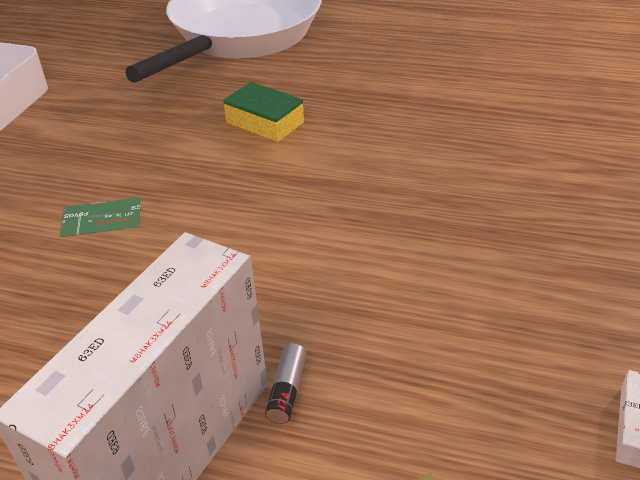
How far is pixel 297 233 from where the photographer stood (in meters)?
0.797

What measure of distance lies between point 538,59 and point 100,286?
0.698 metres

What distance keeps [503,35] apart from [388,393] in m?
0.704

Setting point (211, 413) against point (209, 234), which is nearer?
point (211, 413)

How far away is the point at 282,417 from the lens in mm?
607

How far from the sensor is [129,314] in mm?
504

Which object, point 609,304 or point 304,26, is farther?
point 304,26

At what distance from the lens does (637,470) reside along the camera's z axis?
56.9 centimetres

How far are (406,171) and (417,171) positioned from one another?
0.013 m

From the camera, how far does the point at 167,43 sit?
115.6cm

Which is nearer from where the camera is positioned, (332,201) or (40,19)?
(332,201)

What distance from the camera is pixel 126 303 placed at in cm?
51.2

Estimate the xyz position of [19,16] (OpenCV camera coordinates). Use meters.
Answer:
(-0.506, -0.377, 1.254)

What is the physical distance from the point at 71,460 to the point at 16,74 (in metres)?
0.709

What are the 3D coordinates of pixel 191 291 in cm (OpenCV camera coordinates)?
(-9.0, 3.6, 51.9)

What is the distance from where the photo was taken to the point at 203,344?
523mm

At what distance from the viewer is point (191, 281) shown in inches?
20.72
